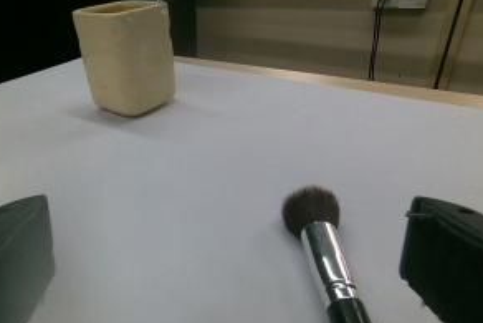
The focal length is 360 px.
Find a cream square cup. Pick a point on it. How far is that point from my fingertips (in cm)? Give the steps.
Where the fingertips would meet: pixel (221, 204), depth ≈ 11.2 cm
Cream square cup: pixel (121, 27), depth ≈ 34.7 cm
Ahead = object depth - fingertip depth = 34.7 - 11.2 = 23.5 cm
Right of the fingertips ≈ -7.8 cm
Down from the fingertips ≈ -15.7 cm
Distance = √(ahead² + right² + down²) = √(23.5² + (-7.8)² + (-15.7)²) = 29.3 cm
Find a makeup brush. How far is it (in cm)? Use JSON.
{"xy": [311, 207], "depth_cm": 20.9}
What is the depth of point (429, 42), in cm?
122.8
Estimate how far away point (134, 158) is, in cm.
32.3
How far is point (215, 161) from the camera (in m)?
0.31
